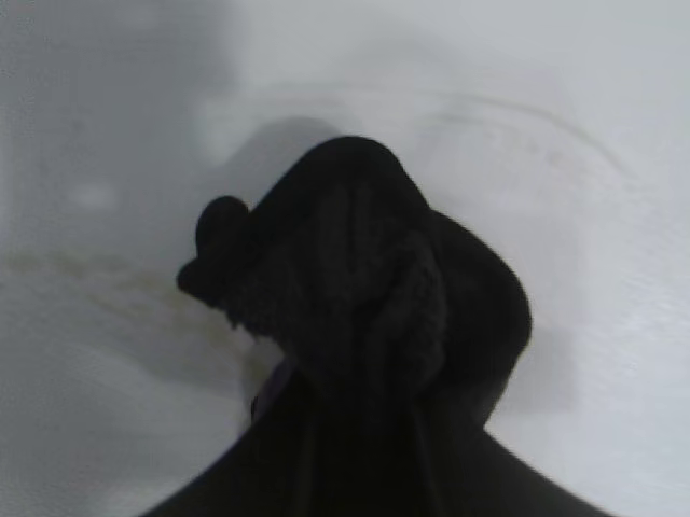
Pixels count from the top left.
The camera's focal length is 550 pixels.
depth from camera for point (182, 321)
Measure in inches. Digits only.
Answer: 6
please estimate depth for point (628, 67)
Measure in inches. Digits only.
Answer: 6
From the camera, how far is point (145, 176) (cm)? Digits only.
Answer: 15
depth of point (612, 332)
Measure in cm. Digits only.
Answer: 15
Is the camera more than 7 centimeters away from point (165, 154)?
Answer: yep
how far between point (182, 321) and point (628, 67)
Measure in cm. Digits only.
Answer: 14
